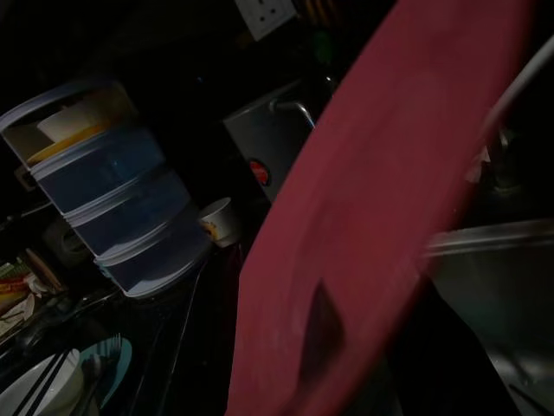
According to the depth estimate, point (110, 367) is 20.4 in from the camera.
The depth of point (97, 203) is 25.3 in.
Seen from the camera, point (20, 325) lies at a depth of 35.8 in.
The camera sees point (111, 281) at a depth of 34.8 in.
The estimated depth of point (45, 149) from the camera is 24.5 in.
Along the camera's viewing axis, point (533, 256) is 15.1 in out.
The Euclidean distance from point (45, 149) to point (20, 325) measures 22.2 in.
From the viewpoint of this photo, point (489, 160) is 15.0 in away.
